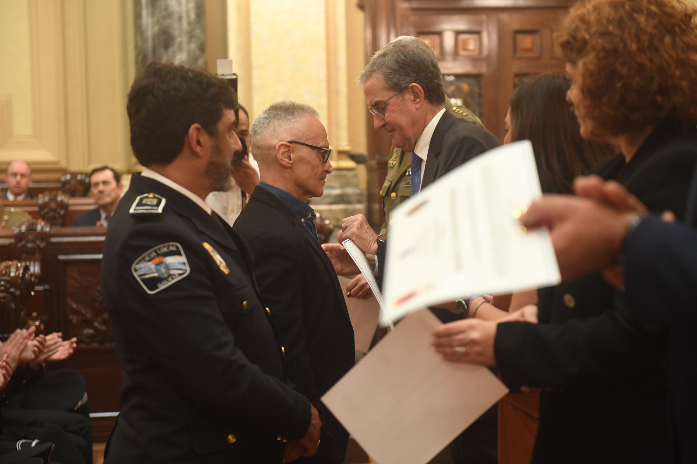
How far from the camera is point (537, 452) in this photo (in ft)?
4.19

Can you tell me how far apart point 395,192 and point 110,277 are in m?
1.37

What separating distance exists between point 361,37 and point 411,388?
23.2ft

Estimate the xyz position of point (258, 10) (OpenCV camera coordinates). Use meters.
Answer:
(-0.87, -2.14, 6.57)

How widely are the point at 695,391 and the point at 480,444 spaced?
4.71 feet

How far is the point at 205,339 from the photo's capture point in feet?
4.75

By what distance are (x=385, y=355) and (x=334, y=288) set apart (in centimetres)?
74

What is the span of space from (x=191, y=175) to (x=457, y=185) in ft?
2.80

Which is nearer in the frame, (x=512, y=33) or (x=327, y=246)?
(x=327, y=246)

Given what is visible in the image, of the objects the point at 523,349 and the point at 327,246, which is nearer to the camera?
the point at 523,349

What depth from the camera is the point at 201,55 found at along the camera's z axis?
22.9 ft

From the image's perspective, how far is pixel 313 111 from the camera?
2303 millimetres

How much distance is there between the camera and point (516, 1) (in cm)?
721

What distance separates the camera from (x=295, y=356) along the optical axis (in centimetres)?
186

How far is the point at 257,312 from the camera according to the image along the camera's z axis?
1.64 metres

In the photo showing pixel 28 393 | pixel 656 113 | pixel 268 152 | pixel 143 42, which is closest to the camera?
pixel 656 113

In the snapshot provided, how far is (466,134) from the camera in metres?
2.25

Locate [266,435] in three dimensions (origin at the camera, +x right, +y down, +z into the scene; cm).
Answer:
(-19, 48, 161)

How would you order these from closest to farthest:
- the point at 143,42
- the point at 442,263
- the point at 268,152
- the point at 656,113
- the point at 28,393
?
the point at 442,263 < the point at 656,113 < the point at 268,152 < the point at 28,393 < the point at 143,42

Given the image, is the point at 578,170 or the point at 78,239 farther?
the point at 78,239

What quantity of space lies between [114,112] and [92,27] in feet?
3.23

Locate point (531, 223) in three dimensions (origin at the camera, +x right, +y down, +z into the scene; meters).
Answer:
(0.24, -0.01, 0.89)

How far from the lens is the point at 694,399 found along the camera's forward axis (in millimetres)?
930
